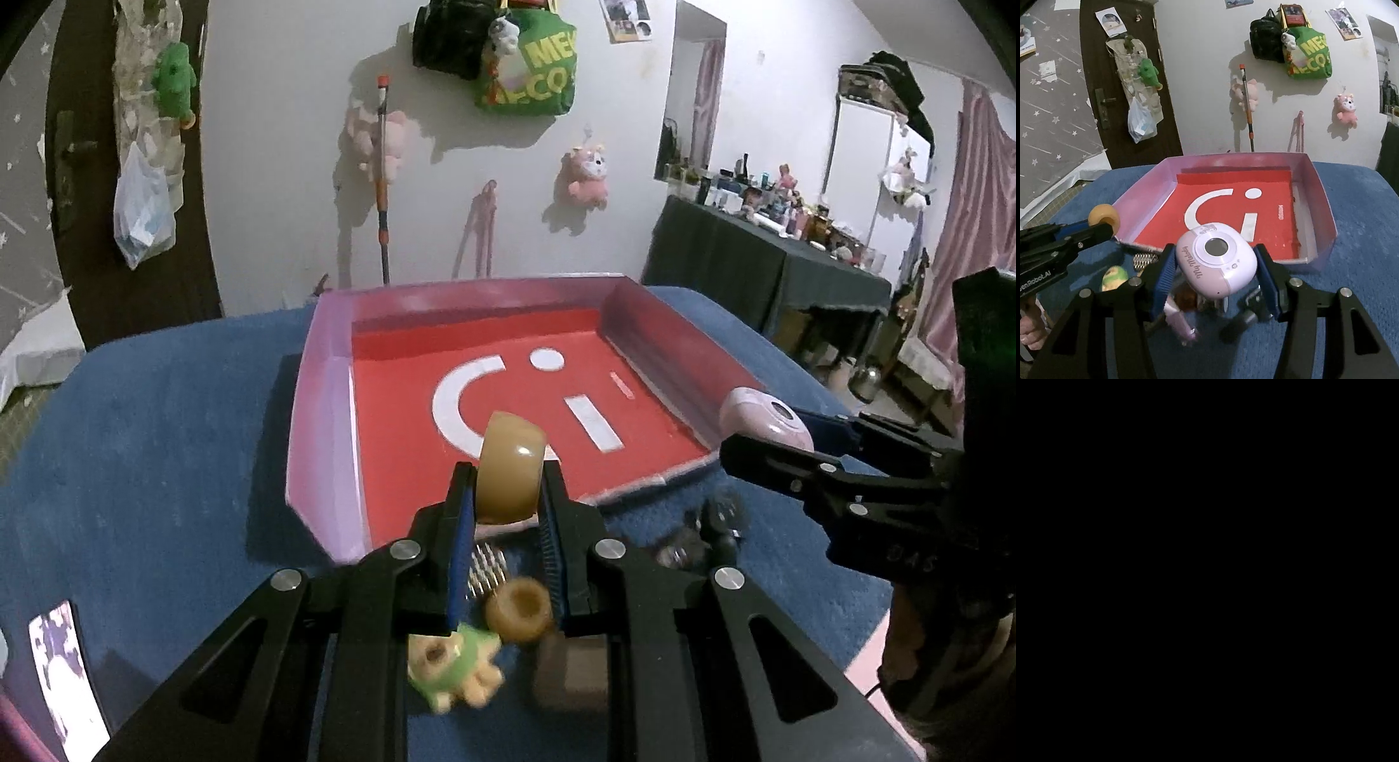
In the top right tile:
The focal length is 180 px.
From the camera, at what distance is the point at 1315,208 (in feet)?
0.77

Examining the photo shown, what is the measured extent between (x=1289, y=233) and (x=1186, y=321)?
185mm

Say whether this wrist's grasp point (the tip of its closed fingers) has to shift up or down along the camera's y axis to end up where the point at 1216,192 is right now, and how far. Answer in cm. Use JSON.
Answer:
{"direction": "up", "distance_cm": 4.0}

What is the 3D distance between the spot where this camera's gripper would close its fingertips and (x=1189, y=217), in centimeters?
19.6

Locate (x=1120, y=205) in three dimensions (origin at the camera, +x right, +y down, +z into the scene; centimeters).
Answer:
(-15.7, 2.5, 28.5)

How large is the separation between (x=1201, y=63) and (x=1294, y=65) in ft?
2.35

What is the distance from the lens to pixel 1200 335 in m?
0.14

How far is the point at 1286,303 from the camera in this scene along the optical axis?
58 mm

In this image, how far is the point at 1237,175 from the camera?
37.5cm

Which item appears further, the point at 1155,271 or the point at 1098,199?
the point at 1098,199

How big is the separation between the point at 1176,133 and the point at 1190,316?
1587 millimetres

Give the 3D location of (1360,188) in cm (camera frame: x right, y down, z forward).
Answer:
(33.5, -1.1, 29.2)

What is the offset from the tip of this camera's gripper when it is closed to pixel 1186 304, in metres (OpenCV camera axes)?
(-0.032, 0.079, 0.039)

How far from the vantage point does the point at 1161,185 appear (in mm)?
401

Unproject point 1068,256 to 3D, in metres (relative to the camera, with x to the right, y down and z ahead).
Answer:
(-0.107, 0.047, 0.096)

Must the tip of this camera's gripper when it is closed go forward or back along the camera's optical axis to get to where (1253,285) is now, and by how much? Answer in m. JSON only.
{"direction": "forward", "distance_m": 0.059}

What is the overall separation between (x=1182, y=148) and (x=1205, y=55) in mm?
913

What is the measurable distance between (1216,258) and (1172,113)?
1.62 metres

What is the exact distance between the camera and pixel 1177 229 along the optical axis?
0.971ft

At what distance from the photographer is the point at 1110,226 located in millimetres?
157

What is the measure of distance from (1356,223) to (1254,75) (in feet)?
4.16

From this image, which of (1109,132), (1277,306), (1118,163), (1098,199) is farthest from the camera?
(1118,163)

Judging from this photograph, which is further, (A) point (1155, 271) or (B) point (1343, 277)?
(B) point (1343, 277)

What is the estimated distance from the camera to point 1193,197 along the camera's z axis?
0.37 meters

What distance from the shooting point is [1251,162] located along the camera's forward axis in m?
0.36

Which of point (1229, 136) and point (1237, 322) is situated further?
point (1229, 136)

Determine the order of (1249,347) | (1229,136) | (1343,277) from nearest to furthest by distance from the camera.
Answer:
(1249,347) < (1343,277) < (1229,136)
